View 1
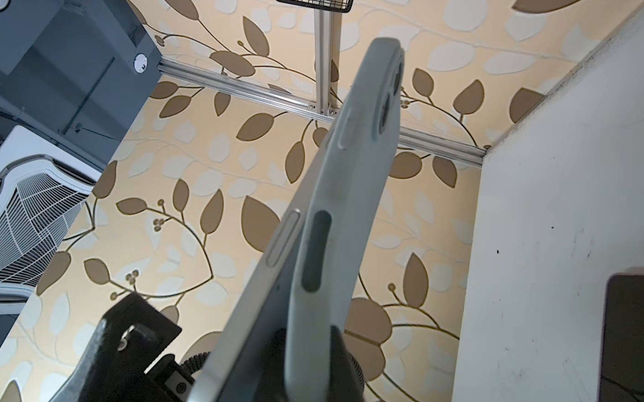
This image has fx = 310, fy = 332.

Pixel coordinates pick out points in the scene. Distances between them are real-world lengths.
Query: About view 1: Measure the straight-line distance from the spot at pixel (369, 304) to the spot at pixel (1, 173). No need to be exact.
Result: 2011 millimeters.
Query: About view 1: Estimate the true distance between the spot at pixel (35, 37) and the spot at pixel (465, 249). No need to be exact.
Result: 2462 millimeters.
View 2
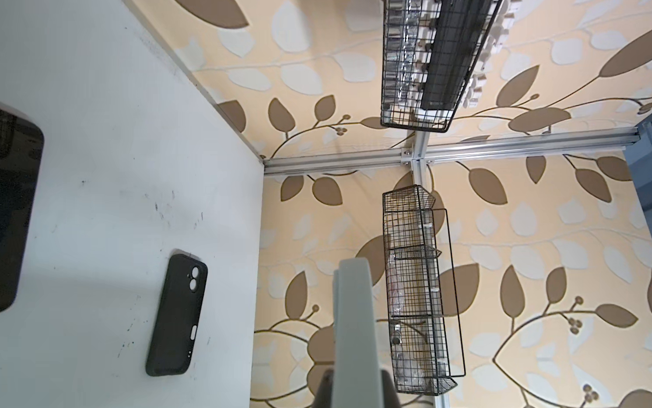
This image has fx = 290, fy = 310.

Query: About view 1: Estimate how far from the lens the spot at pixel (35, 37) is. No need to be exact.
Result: 1671 millimeters.
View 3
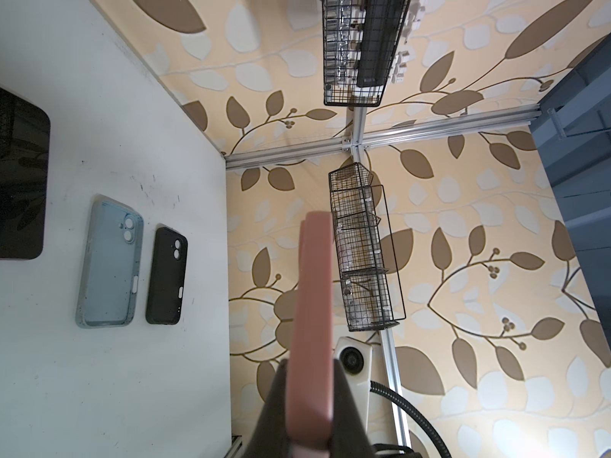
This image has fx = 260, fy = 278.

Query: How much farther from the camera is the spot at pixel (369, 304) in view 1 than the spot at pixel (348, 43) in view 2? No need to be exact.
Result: 245 millimeters.
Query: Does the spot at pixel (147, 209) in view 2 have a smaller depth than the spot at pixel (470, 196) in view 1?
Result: Yes.
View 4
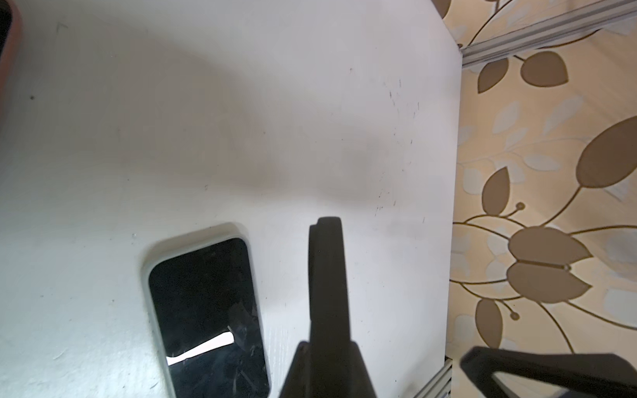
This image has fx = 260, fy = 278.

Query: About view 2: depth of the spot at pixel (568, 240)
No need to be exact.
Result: 637 millimeters.
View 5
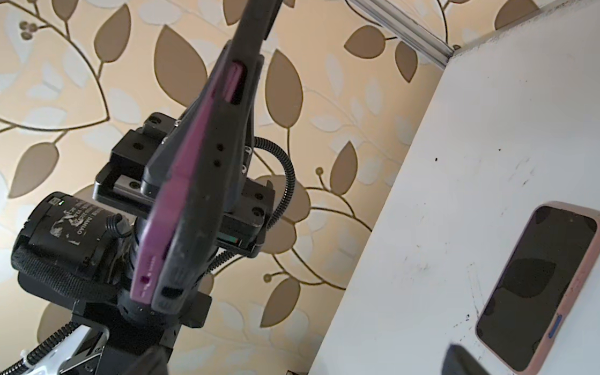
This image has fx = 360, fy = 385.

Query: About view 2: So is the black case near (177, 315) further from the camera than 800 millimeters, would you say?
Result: No.
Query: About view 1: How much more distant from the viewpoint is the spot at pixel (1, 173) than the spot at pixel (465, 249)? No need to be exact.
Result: 778 millimeters.
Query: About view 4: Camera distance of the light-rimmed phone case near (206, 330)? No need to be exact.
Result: 191 millimeters.
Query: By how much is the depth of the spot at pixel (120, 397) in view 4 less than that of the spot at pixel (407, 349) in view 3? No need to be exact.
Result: 496 millimeters.
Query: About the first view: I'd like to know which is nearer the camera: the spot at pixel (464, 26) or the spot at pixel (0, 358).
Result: The spot at pixel (464, 26).
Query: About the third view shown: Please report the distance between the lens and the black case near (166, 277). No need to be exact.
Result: 443 millimeters.
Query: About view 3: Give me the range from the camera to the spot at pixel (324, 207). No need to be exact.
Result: 785 millimeters.
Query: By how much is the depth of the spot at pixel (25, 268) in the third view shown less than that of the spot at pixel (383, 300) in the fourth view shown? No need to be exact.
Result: 137 millimeters.
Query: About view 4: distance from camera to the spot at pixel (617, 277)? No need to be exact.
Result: 459 millimeters.
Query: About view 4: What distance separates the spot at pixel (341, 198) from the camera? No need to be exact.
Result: 313 millimeters.
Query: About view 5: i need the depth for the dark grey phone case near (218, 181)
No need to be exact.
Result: 99 millimeters.
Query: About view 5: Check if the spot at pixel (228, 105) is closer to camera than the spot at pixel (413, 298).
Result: Yes.
